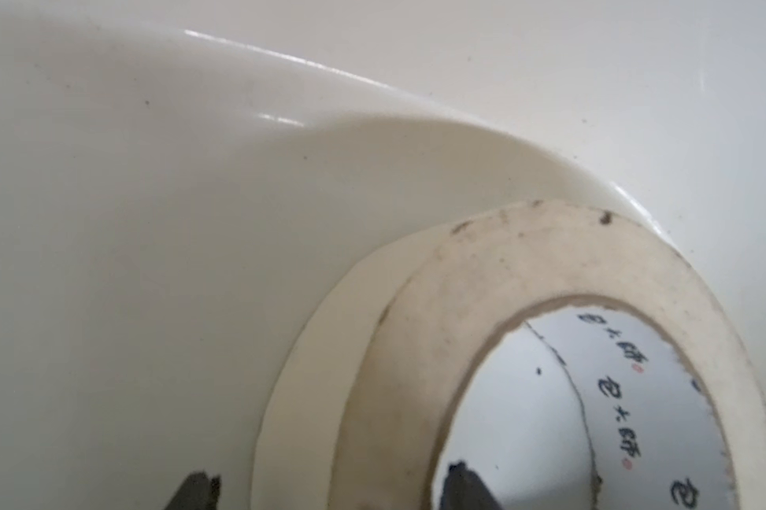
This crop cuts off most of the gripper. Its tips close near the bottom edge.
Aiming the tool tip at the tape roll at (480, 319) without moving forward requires 26 millimeters to the right and 27 millimeters up.
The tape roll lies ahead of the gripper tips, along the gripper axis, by 14 millimeters.
